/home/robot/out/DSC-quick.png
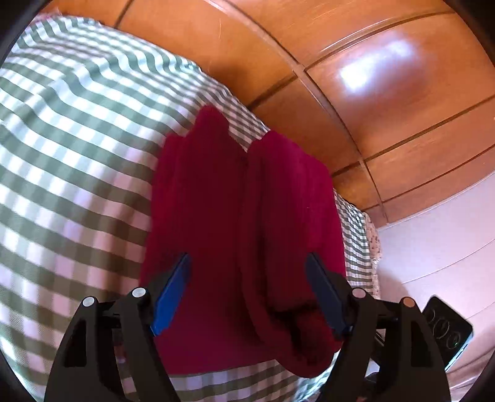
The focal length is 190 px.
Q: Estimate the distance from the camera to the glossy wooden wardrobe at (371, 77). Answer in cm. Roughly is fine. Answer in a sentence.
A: The glossy wooden wardrobe at (371, 77) sits about 30 centimeters away.
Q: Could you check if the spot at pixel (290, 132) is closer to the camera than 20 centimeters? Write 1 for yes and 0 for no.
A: 0
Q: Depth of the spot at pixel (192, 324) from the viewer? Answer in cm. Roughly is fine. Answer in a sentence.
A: It's 11 centimeters away.
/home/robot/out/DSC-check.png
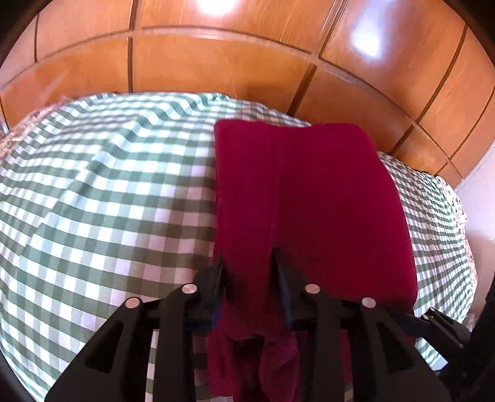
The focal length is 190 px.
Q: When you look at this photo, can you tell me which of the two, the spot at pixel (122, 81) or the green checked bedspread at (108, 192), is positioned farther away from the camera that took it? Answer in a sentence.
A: I think the spot at pixel (122, 81).
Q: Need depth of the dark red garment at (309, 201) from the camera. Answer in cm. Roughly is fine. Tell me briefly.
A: 13 centimeters, roughly.
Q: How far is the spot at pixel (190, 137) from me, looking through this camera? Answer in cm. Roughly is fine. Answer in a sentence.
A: It's about 23 centimeters away.
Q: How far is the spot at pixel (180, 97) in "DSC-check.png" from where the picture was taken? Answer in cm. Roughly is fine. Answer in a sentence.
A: It's roughly 27 centimeters from the lens.
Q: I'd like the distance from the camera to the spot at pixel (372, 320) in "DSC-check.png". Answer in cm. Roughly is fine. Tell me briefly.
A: About 5 centimeters from the camera.
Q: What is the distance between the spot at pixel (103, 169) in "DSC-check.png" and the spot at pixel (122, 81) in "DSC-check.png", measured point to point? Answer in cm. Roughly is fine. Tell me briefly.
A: Roughly 32 centimeters.
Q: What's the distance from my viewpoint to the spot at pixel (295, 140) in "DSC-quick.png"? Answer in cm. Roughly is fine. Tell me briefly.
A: 50 centimeters.
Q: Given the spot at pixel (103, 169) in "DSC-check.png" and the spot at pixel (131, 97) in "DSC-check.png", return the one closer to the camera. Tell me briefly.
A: Looks like the spot at pixel (103, 169) in "DSC-check.png".
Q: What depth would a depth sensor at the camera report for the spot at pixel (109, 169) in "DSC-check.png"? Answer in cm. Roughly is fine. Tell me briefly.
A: Looks like 18 centimeters.
